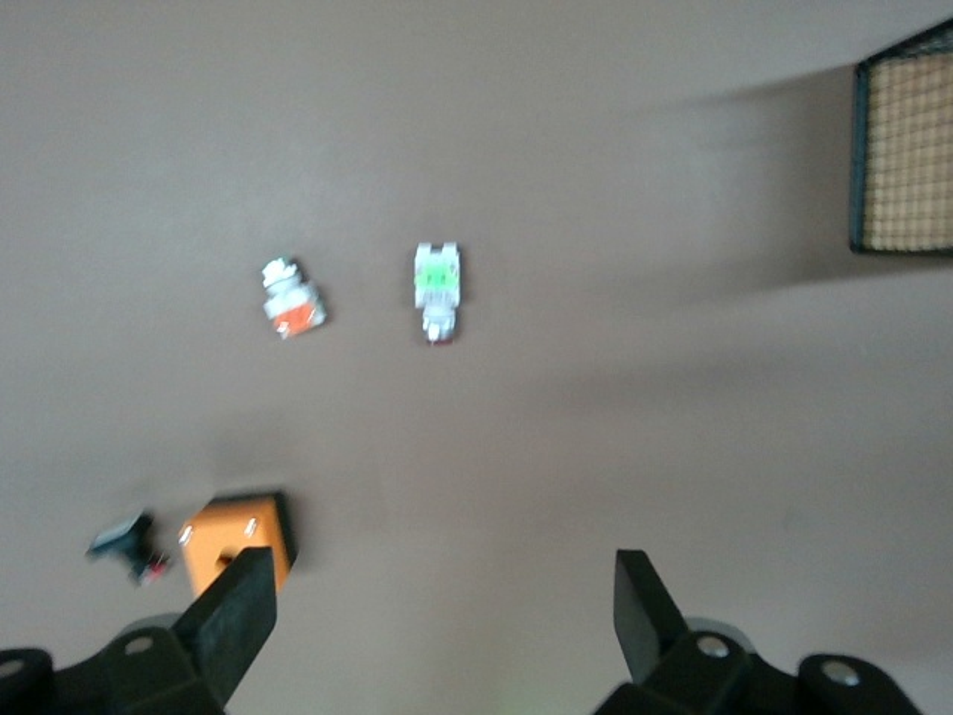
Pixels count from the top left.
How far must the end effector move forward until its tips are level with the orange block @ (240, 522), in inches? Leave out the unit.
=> 12.6
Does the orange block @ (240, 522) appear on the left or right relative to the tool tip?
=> left
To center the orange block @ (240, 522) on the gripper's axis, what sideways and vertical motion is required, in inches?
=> left by 7.7 / down by 4.0
